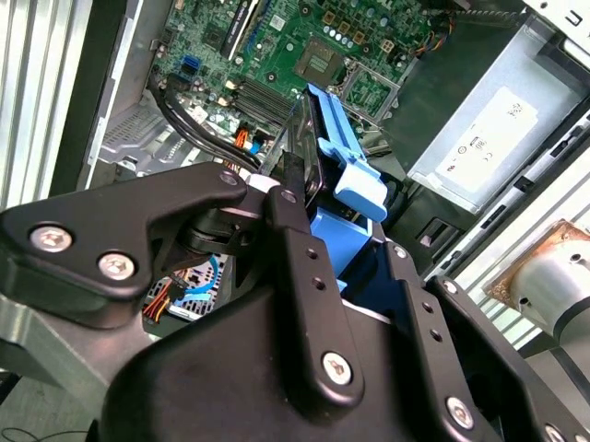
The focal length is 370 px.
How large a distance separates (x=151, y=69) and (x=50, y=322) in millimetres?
391

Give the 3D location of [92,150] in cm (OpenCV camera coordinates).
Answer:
(-16.1, -5.5, 29.0)

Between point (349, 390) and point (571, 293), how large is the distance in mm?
550

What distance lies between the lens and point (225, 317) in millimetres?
71

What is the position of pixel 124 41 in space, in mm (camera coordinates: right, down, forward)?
(-116, -122, 248)

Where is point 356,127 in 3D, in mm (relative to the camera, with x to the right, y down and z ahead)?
(74, -107, 429)

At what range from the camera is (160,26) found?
1.200ft

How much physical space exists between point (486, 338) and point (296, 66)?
0.358 metres

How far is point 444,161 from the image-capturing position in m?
0.300

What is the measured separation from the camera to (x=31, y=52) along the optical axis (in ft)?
1.342

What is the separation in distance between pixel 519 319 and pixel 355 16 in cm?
54.5

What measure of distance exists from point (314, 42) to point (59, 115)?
0.324 m

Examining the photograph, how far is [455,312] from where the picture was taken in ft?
0.357

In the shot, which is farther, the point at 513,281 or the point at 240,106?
the point at 513,281

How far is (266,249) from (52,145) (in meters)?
0.492

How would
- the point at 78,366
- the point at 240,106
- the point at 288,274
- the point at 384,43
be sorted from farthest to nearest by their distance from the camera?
the point at 240,106 > the point at 384,43 > the point at 288,274 > the point at 78,366

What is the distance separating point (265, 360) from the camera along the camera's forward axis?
6.6 centimetres

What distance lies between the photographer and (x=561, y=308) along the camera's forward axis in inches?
18.80

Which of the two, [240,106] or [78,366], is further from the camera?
[240,106]

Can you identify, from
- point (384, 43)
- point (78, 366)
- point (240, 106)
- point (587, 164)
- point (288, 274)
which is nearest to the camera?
point (78, 366)

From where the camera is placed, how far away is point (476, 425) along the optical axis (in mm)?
67

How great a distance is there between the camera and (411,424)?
2.71 inches

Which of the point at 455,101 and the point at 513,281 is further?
the point at 513,281
